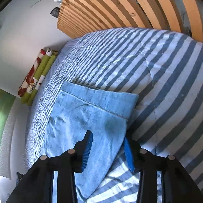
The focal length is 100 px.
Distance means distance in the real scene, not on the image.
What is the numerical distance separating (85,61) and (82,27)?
1.459 feet

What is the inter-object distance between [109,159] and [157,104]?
0.109 m

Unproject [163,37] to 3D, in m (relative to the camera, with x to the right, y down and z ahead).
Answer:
(0.129, -0.140, 0.140)

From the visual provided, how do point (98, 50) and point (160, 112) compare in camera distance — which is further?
point (98, 50)

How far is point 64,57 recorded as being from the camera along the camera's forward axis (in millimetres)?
654

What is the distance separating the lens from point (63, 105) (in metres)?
0.251

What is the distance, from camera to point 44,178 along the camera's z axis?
0.041 m

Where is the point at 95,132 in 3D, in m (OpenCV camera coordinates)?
(-0.010, 0.053, 0.160)

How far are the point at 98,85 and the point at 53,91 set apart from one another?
1.015ft

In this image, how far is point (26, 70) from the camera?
4.006 ft

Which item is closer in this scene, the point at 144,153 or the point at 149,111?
the point at 144,153

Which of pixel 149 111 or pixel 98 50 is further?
pixel 98 50

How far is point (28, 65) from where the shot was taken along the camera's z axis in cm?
119.7

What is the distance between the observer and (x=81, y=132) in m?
0.179

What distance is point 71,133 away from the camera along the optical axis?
0.195 metres

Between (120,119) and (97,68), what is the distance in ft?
0.545

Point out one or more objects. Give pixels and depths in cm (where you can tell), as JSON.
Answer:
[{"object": "wooden slatted headboard", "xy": [130, 14]}, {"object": "blue-and-white striped bedcover", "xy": [176, 78], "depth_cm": 10.8}]

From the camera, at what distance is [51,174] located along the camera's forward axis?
0.054 metres
